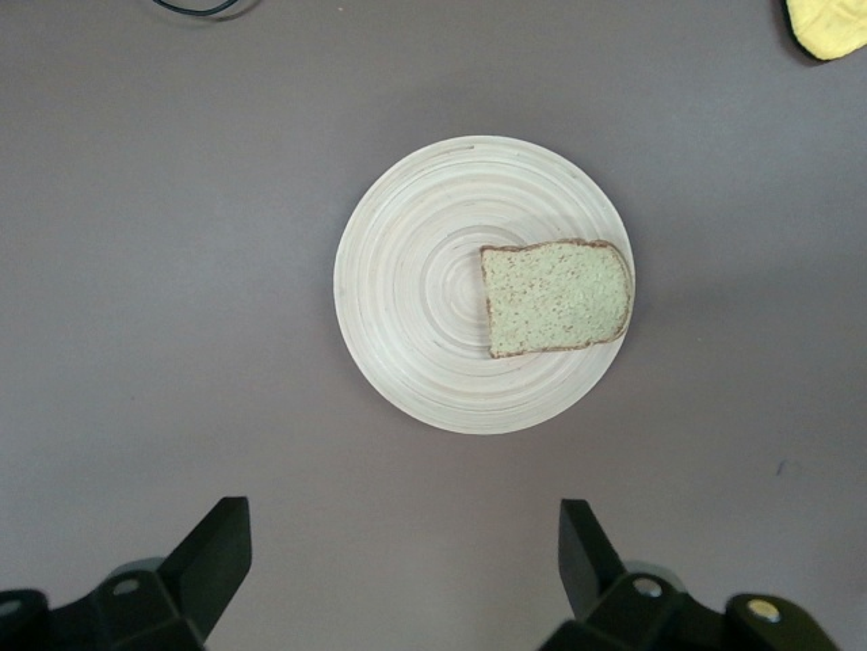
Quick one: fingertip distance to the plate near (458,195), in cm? approx. 42.0 centimeters
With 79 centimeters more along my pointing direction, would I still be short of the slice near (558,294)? nope
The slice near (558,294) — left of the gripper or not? nope
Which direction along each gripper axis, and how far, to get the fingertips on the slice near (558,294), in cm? 13.1 centimeters to the right, 6.7 centimeters up and 36.9 centimeters forward
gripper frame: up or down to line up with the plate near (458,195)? up
